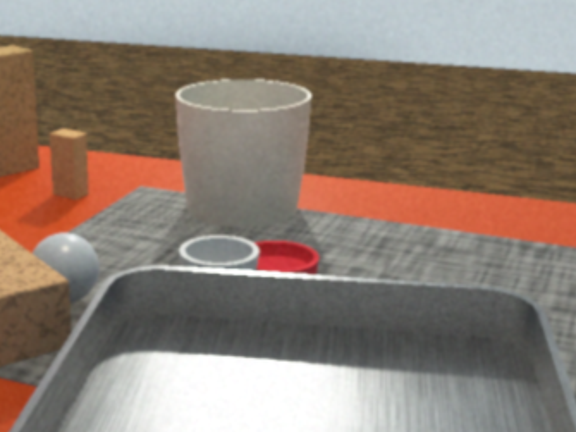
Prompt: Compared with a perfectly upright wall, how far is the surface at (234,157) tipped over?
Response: 4 degrees

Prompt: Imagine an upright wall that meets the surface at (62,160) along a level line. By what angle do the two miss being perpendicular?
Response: 90 degrees

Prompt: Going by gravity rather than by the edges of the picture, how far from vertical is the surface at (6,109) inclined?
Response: 0 degrees

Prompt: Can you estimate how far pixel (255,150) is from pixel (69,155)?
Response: 16.0 centimetres

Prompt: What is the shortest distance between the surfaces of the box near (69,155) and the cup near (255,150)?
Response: 7.8 centimetres

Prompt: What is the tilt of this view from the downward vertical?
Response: 70 degrees

